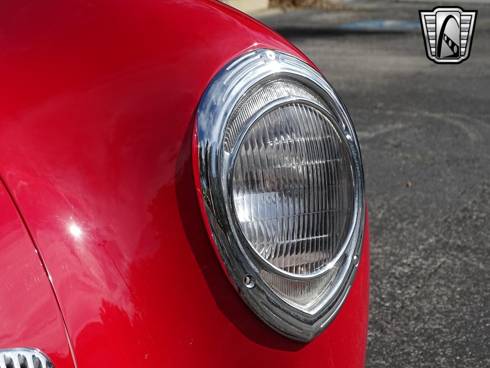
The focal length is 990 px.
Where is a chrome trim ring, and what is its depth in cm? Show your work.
Position in the image: (222, 194)
Edges: (247, 53), (298, 339)
Size in pixels = √((298 − 247)² + (339 − 53)²) = 291 px
Real size ≈ 27.7 cm
Distance from the camera = focal length × real size / size in pixels = 990 × 27.7 / 291 = 94.2 cm
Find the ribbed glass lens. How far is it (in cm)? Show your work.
Position in the image: (295, 188)
Edges: (289, 104), (299, 273)
Size in pixels = √((299 − 289)² + (273 − 104)²) = 169 px
Real size ≈ 16.7 cm
Distance from the camera = focal length × real size / size in pixels = 990 × 16.7 / 169 = 97.8 cm
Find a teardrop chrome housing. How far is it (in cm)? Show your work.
Position in the image: (275, 194)
Edges: (257, 51), (308, 339)
Size in pixels = √((308 − 257)² + (339 − 51)²) = 292 px
Real size ≈ 28.5 cm
Distance from the camera = focal length × real size / size in pixels = 990 × 28.5 / 292 = 96.6 cm
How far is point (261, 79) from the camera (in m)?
0.946
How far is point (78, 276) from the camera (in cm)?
86.1
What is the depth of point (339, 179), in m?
1.015
